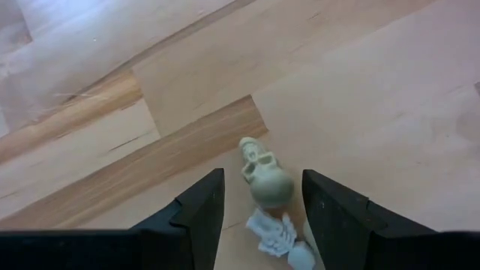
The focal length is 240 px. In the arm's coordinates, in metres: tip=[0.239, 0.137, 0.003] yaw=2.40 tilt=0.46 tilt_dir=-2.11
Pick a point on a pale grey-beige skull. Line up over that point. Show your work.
Pale grey-beige skull: at (264, 178)
Spot straight below the gripper: (264, 179)
Gap right in the picture ≈ 0.000 m
Gap up in the picture ≈ 0.001 m
Picture right, in the arm's axes = (cos(yaw), sin(yaw)) = (cos(2.40), sin(2.40)) = (-0.737, 0.675)
Picture up, in the arm's axes = (-sin(yaw), cos(yaw)) = (-0.675, -0.737)
Move = gap right × picture right + gap up × picture up = 0.000 × (-0.737, 0.675) + 0.001 × (-0.675, -0.737) = (-0.001, -0.001) m
Target = tip + move = (0.239, 0.137) + (-0.001, -0.001) = (0.238, 0.136) m
Length of the move = √((-0.001)² + (-0.001)²) = 0.001 m
Already lined up (within 0.02 m)? 0.001 < 0.02, so yes
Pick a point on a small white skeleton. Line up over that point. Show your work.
Small white skeleton: at (277, 234)
Spot straight below the gripper: (264, 179)
Gap right in the picture ≈ 0.005 m
Gap up in the picture ≈ -0.024 m
Picture right, in the arm's axes = (cos(yaw), sin(yaw)) = (cos(2.40), sin(2.40)) = (-0.737, 0.675)
Picture up, in the arm's axes = (-sin(yaw), cos(yaw)) = (-0.675, -0.737)
Move = gap right × picture right + gap up × picture up = 0.005 × (-0.737, 0.675) + (-0.024) × (-0.675, -0.737) = (0.013, 0.021) m
Target = tip + move = (0.239, 0.137) + (0.013, 0.021) = (0.252, 0.158) m
Length of the move = √(0.013² + 0.021²) = 0.025 m
Already lined up (within 0.02 m)? 0.025 ≥ 0.02, so no
